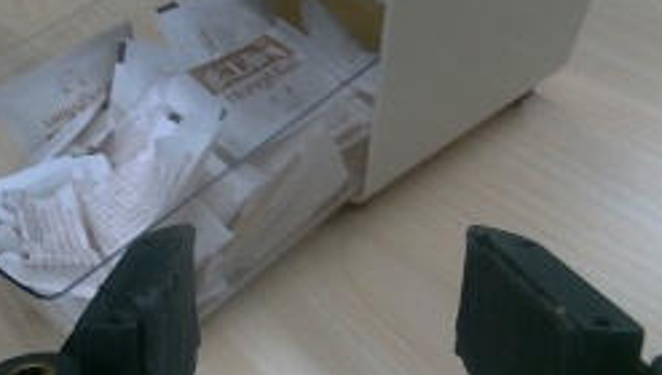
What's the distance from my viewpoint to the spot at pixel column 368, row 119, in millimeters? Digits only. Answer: 223
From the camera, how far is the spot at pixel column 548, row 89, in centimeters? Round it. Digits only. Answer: 34
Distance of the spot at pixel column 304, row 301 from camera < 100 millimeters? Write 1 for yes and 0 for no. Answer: 0
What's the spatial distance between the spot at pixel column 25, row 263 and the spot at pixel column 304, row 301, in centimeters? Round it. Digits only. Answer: 10
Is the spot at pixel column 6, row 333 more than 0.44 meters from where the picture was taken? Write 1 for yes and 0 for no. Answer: 0
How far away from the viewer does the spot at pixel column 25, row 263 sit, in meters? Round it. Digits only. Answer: 0.17
